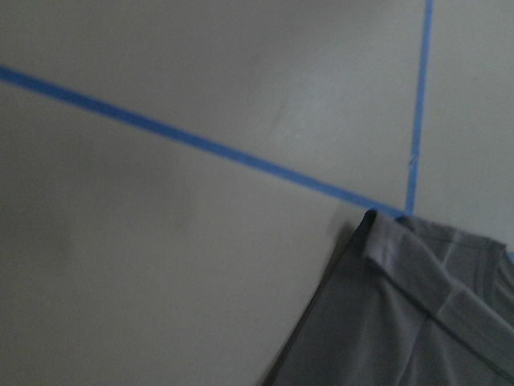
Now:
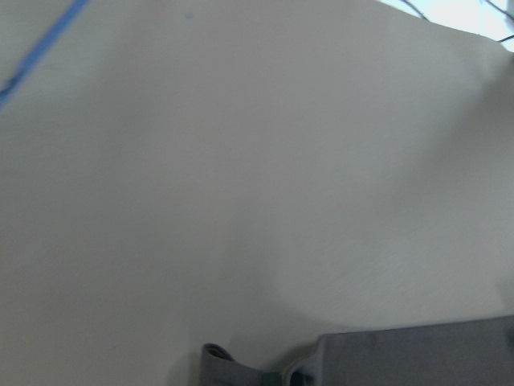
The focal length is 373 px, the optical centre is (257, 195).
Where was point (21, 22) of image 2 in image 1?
out of view
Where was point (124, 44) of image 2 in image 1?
out of view
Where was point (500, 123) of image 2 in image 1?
out of view
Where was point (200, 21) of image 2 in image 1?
out of view
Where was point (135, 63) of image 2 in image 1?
out of view
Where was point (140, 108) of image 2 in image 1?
out of view
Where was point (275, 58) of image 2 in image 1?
out of view
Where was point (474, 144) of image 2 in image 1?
out of view
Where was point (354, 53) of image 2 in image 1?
out of view
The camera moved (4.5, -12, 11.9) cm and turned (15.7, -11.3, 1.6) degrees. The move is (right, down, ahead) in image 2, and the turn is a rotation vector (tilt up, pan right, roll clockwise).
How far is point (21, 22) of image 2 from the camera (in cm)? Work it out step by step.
In image 1: out of view, so can't triangulate
Depth ≈ 26.6 cm
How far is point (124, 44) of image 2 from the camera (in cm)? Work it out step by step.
In image 1: out of view, so can't triangulate
Depth ≈ 27.4 cm
